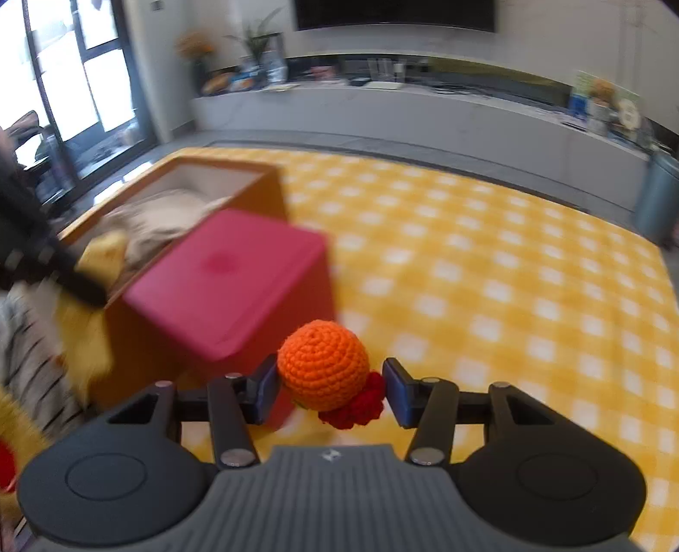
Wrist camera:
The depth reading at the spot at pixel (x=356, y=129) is 1.76 m.
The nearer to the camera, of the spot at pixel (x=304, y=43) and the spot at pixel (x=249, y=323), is the spot at pixel (x=249, y=323).
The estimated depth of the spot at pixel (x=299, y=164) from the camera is 0.59 m.
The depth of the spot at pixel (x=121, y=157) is 2.17 m.
